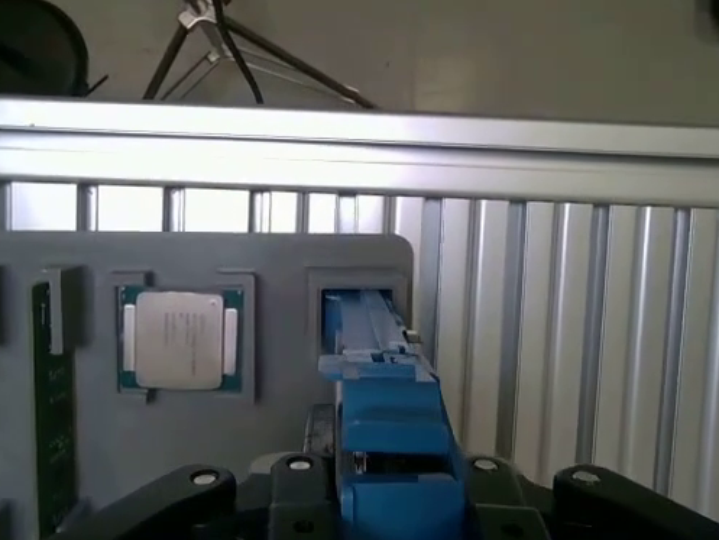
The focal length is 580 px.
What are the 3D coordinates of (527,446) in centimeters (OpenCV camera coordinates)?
(8.0, 8.5, 28.3)

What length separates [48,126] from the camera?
249mm

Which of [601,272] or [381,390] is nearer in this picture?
[381,390]

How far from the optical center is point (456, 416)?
0.279 m

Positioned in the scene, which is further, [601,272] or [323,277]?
[601,272]

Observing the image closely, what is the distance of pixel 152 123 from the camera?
25.5 centimetres

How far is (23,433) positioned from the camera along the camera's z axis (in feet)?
0.797

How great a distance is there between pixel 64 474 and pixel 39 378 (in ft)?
0.152

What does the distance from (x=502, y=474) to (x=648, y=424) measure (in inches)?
8.23

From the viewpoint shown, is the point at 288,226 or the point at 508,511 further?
the point at 288,226

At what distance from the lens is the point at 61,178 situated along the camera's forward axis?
25.3cm

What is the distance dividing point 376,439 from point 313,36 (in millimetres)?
1036

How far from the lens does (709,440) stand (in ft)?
0.956

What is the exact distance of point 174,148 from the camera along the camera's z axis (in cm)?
25.7

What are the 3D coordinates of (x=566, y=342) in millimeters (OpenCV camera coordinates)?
(99, 35, 283)

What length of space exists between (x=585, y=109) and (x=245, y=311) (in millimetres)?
1027

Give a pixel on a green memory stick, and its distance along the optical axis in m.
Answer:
(55,403), 0.240 m

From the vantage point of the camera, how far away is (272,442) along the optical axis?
0.258 meters
